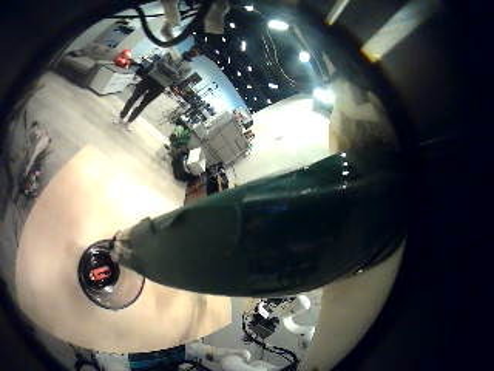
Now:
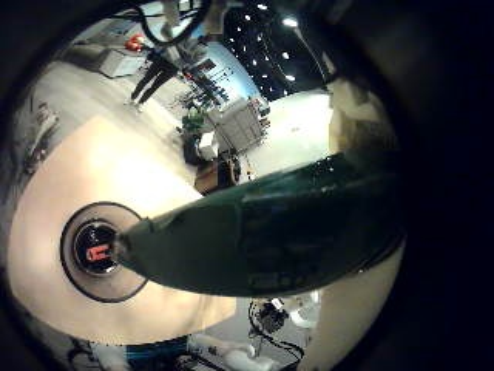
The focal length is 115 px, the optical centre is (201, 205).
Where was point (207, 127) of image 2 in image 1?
[194, 143]
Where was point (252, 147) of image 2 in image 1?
[238, 160]
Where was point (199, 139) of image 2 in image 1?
[187, 155]
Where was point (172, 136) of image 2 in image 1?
[160, 154]
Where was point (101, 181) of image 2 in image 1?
[95, 209]
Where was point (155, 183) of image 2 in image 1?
[144, 207]
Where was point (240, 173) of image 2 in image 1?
[227, 187]
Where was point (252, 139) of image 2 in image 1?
[238, 152]
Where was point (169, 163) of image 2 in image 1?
[158, 180]
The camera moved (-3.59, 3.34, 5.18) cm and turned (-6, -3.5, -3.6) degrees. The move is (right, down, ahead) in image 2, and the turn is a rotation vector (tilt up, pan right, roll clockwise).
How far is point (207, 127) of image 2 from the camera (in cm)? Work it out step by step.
Same point in image 1: (194, 143)
Lens distortion: too large to triangulate
Depth by eye: about 184.3 cm
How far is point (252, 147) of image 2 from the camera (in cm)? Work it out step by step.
Same point in image 1: (238, 160)
Lens distortion: too large to triangulate
Depth by eye: about 210.8 cm
